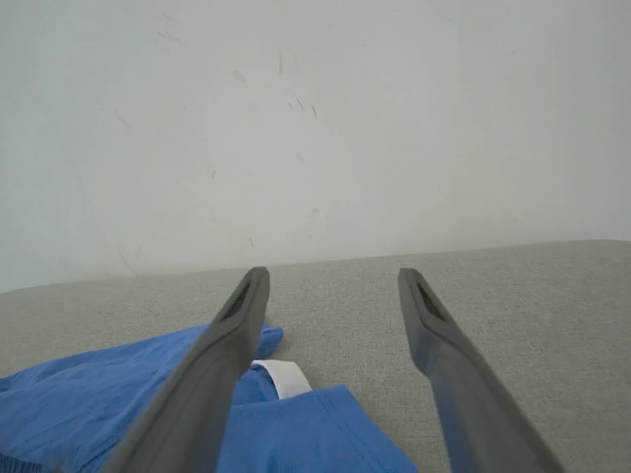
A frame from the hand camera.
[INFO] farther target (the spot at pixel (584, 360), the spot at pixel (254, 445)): the spot at pixel (584, 360)
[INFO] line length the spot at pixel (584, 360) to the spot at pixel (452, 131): 33 cm
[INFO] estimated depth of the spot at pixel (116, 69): 48 cm
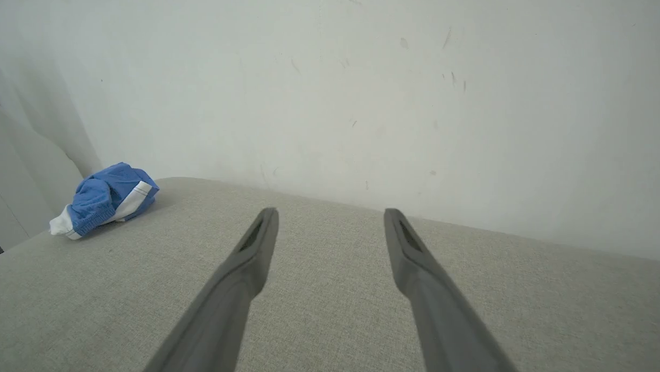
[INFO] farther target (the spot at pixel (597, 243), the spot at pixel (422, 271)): the spot at pixel (597, 243)
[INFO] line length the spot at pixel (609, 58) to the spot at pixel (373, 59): 31 cm
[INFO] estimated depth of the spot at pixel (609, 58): 32 cm
